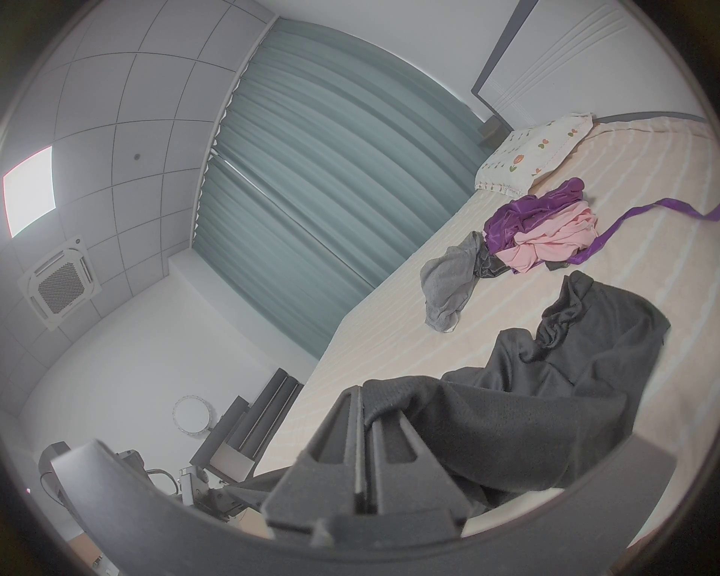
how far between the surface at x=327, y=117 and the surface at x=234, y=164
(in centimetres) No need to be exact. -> approx 118 cm
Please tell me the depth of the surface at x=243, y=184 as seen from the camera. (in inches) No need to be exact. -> Roughly 70 in from the viewpoint.
